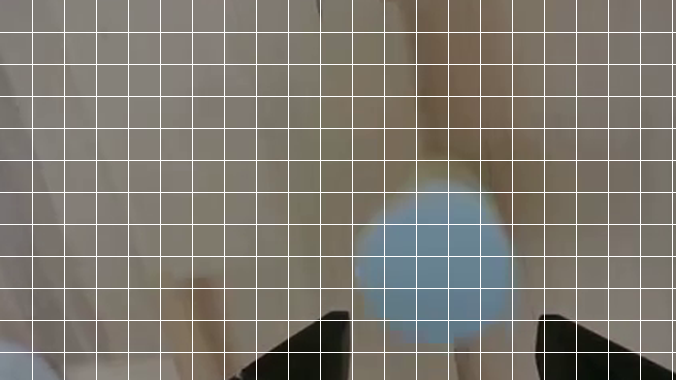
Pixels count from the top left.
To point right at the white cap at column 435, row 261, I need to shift 0.5 centimetres left and 2.1 centimetres up.
